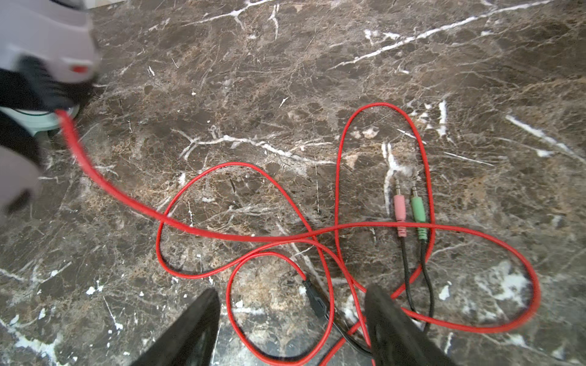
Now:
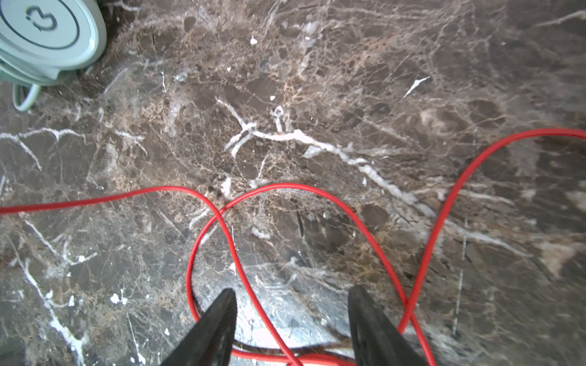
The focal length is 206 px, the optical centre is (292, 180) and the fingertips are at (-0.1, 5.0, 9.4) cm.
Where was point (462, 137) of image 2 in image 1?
[307, 120]
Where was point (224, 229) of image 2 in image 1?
[183, 205]
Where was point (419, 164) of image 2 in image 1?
[290, 137]
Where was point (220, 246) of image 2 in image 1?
[181, 217]
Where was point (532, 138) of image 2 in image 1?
[334, 114]
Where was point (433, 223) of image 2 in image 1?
[301, 162]
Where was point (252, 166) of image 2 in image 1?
[199, 161]
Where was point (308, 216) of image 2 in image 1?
[237, 180]
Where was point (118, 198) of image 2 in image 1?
[92, 213]
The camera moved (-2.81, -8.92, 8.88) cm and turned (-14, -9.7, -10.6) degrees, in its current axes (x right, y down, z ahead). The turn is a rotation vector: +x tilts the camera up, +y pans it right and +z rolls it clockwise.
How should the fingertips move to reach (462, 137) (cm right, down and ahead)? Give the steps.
Match in image 1: (307, 120)
Lens distortion: small
Corrected for the turn = (307, 120) rotated by (14, 9.7, 10.6) degrees = (364, 65)
Parallax in x = 364 - 462 = -98 px
Pixels from centre = 364 - 292 = 72 px
Depth = (focal length * move right - pixels from centre * move ahead) / parallax = (206 * (-2.81) - 72 * 8.88) / (-98) = (-578.86 - 639.36) / (-98) = -1218.22 / (-98) = 12.4 cm
Right of the camera ≈ 10.2 cm
Down from the camera ≈ -2.4 cm
From the fingertips = (right, down, depth) - fingertips = (10.2, -2.4, 12.4) - (-0.1, 5.0, 9.4) = (10.3, -7.4, 3.0) cm
Is that point where the fingertips would close? no
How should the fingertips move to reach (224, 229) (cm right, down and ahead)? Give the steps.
Match in image 1: (183, 205)
Lens distortion: small
Corrected for the turn = (183, 205) rotated by (14, 9.7, 10.6) degrees = (225, 138)
Parallax in y = 138 - 229 = -91 px
Pixels from centre = 138 - 180 = -42 px
Depth = (focal length * move down - pixels from centre * move ahead) / parallax = (206 * (-8.92) - (-42) * 8.88) / (-91) = (-1837.52 - (-372.96)) / (-91) = -1464.56 / (-91) = 16.1 cm
Right of the camera ≈ -5.4 cm
Down from the camera ≈ 3.7 cm
From the fingertips = (right, down, depth) - fingertips = (-5.4, 3.7, 16.1) - (-0.1, 5.0, 9.4) = (-5.3, -1.3, 6.7) cm
Is that point where the fingertips would close? no
